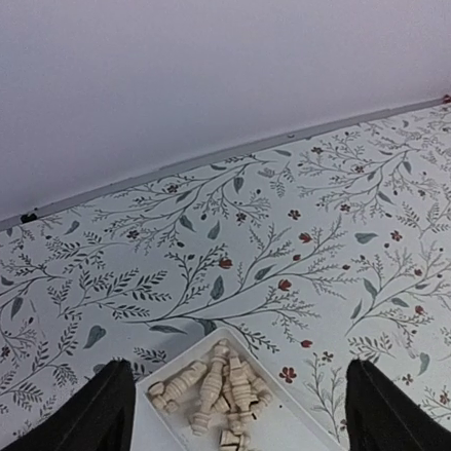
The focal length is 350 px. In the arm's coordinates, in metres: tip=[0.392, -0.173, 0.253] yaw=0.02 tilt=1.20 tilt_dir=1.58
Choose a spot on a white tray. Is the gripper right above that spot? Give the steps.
White tray: at (286, 430)
Spot straight below the gripper: (236, 441)
Gap right in the image ≈ 0.046 m
Gap up in the image ≈ 0.009 m
Image right, in the arm's axes = (cos(yaw), sin(yaw)) = (cos(0.02), sin(0.02)) = (1.000, 0.020)
Image up, in the arm's axes = (-sin(yaw), cos(yaw)) = (-0.020, 1.000)
Move = gap right × image right + gap up × image up = 0.046 × (1.000, 0.020) + 0.009 × (-0.020, 1.000) = (0.046, 0.010) m
New position = tip + move = (0.392, -0.173) + (0.046, 0.010) = (0.438, -0.163) m
Length of the move = √(0.046² + 0.010²) = 0.047 m
Lined up (within 0.02 m)? 0.047 ≥ 0.02, so no
